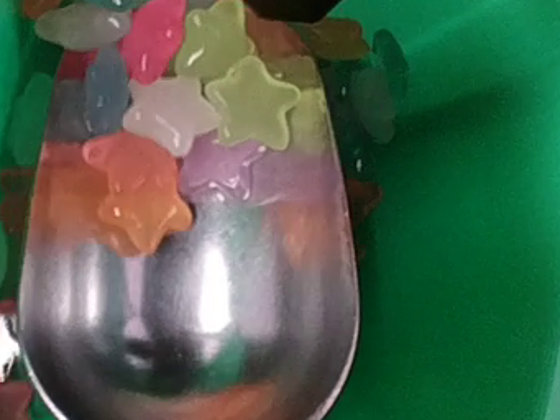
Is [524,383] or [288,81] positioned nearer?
[524,383]

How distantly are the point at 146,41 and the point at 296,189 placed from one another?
0.044m

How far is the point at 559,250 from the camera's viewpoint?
9.4 centimetres

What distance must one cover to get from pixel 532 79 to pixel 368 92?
4.6 cm

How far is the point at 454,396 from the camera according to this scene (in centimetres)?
11.0

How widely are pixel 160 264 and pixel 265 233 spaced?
0.021m

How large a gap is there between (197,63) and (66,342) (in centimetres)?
6.2

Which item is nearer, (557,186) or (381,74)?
(557,186)

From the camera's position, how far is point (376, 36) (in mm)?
139

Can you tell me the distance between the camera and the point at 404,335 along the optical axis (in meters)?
0.130

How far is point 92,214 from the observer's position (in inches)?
4.13

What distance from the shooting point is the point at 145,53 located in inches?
4.43

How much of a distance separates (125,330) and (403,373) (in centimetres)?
6.6

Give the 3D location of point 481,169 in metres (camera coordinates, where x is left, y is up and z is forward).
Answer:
(-0.044, 0.009, 0.118)

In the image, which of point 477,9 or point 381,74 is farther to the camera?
point 381,74

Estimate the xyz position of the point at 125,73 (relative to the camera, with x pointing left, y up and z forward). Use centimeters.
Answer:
(3.2, 2.9, 11.2)

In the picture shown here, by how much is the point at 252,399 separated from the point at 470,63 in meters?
0.089

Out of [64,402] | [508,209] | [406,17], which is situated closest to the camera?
[64,402]

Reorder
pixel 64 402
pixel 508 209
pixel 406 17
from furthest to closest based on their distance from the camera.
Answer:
pixel 406 17 → pixel 508 209 → pixel 64 402

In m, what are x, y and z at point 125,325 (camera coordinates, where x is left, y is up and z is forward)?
(0.028, -0.021, 0.098)

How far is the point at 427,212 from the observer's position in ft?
0.435

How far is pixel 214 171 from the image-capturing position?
0.368 ft

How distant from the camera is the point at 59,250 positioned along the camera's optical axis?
0.101 metres
